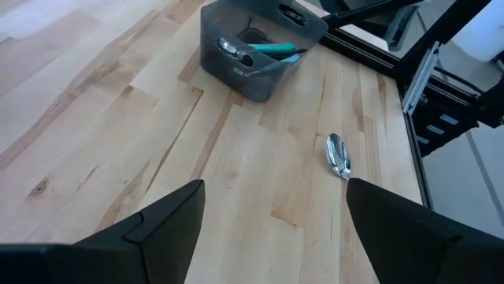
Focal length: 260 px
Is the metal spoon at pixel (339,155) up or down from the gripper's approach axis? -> Down.
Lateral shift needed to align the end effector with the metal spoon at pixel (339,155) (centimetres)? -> Right 10.9 cm.
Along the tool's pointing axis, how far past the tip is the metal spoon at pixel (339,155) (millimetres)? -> Approx. 239 mm.
